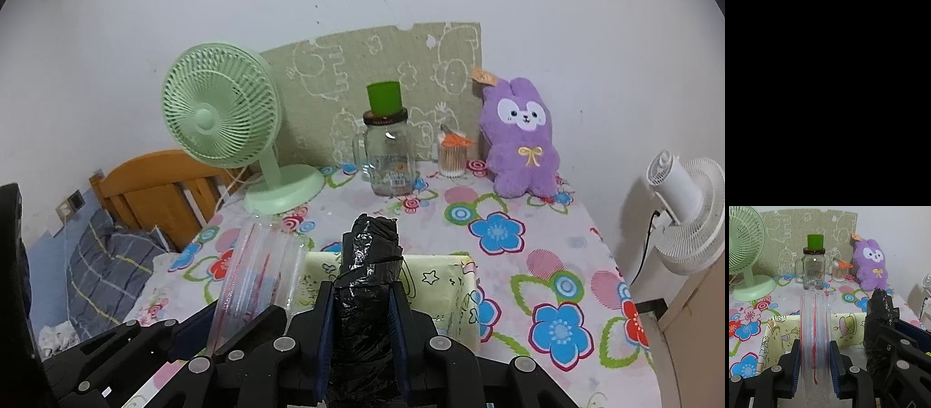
<question>does the green fan at (731, 255) sit closer to the lens than the toothpick holder at (839, 271) does
A. Yes
B. No</question>
<answer>A</answer>
<question>Could you check if the purple plush bunny at (872, 265) is closer to the camera than 10 in?
A. No
B. Yes</question>
<answer>A</answer>
<question>What's the depth to the yellow fabric storage box at (777, 331)?
A. 8.0 in
B. 13.8 in</question>
<answer>A</answer>
<question>Is the surface at (791, 374) at a shallower depth than the flowered tablecloth at (729, 331)?
A. Yes
B. No</question>
<answer>A</answer>
<question>Give me the range from the camera to the surface at (845, 225).
A. 9.9 in
B. 18.7 in</question>
<answer>B</answer>
<question>does the surface at (862, 250) sit further than 12 in away from the lens
A. No
B. Yes</question>
<answer>B</answer>
<question>distance camera the surface at (900, 340)
A. 8.0 in
B. 5.0 in
C. 12.7 in
D. 3.1 in</question>
<answer>D</answer>
